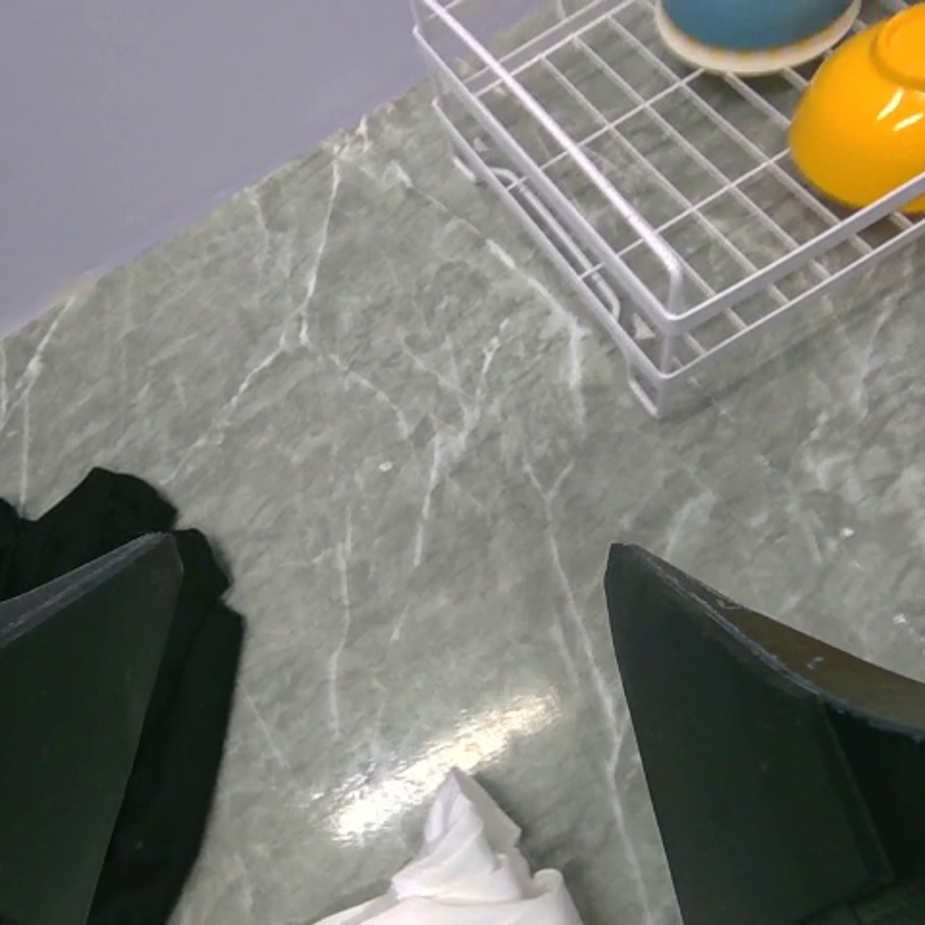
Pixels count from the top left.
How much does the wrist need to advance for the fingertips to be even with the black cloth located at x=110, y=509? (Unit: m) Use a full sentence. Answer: In the gripper's forward direction, the gap from the tips to the black cloth located at x=110, y=509 measures 0.193 metres.
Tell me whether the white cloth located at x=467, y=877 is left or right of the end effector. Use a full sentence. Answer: The lateral correction needed for the white cloth located at x=467, y=877 is to the right.
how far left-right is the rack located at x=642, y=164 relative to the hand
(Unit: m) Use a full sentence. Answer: The sideways correction needed to align the end effector with the rack located at x=642, y=164 is 0.151 metres right.
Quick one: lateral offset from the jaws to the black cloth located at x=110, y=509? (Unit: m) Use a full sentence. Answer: Measured left/right from the fingertips, the black cloth located at x=110, y=509 sits 0.189 metres left.
